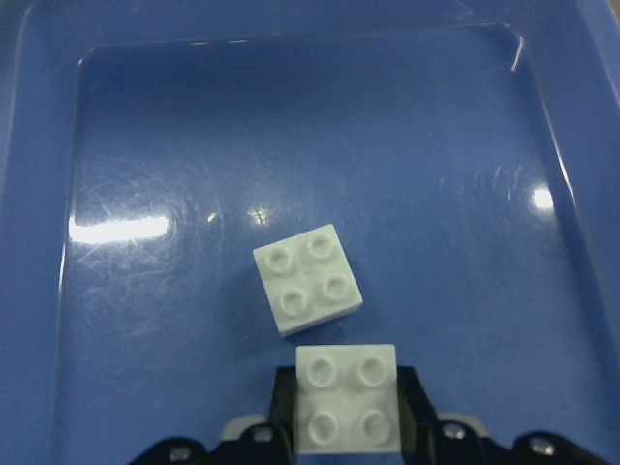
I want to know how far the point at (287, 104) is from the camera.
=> ~21.2cm.
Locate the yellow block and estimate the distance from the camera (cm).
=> Yellow block not visible.
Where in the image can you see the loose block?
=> (307, 279)
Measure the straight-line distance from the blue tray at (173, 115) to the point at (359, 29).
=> ~10.2cm.
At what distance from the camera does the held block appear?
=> ~14.3cm.
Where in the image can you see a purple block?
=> Not in frame.
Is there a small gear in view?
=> No.
